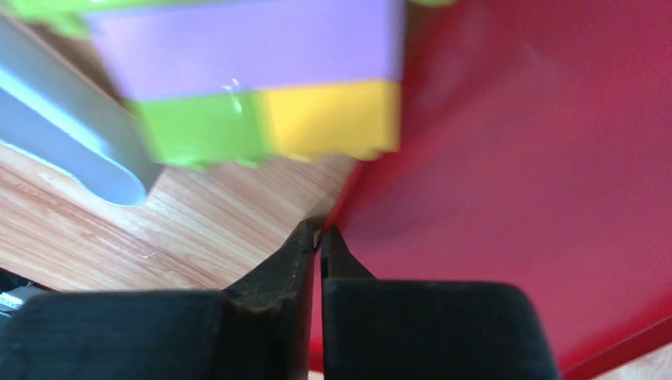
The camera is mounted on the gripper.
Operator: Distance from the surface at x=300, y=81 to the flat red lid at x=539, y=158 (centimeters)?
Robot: 10.1 cm
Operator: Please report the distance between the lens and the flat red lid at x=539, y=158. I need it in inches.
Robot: 5.1 in
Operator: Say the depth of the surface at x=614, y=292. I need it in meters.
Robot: 0.178 m
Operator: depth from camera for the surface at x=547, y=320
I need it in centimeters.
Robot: 19.3 cm
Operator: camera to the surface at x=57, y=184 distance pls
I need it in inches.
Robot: 5.4 in
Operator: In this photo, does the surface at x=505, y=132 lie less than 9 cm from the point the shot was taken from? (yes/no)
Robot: no
